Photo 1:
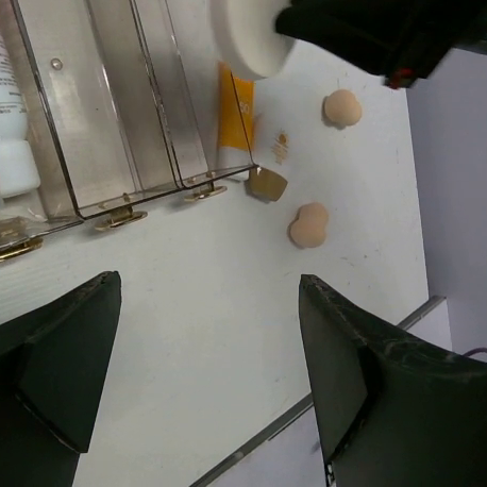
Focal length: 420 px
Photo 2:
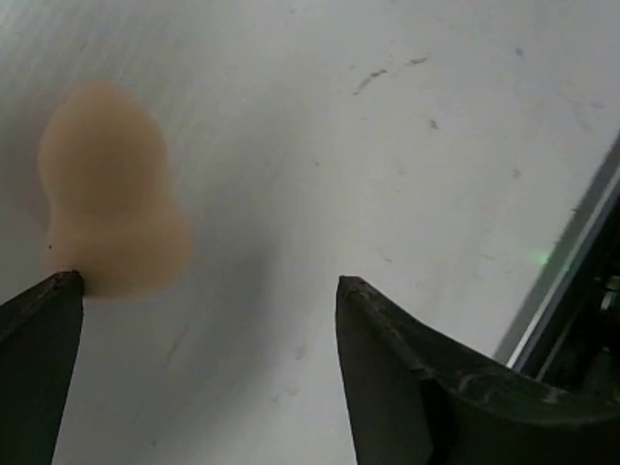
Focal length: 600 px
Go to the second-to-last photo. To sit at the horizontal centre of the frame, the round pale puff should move left.
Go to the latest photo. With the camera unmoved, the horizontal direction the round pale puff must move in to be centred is right.
